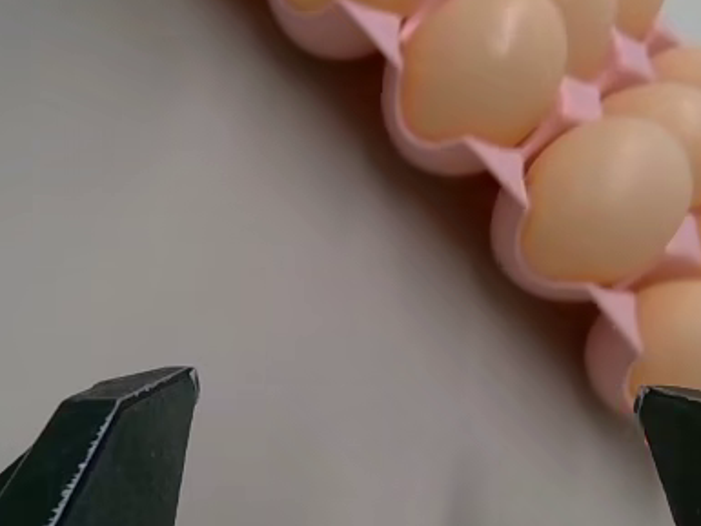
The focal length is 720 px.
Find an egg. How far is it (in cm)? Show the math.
Location: (485, 59)
Edges: (405, 57), (563, 68)
Apparent size = √((563 − 405)² + (68 − 57)²) = 158 px
True size ≈ 4.0 cm
Distance from the camera = focal length × true size ÷ apparent size = 720 × 4.0 ÷ 158 = 18.2 cm
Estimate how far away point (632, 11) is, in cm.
23.1
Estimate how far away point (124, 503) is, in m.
0.07
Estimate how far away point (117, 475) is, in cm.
7.0
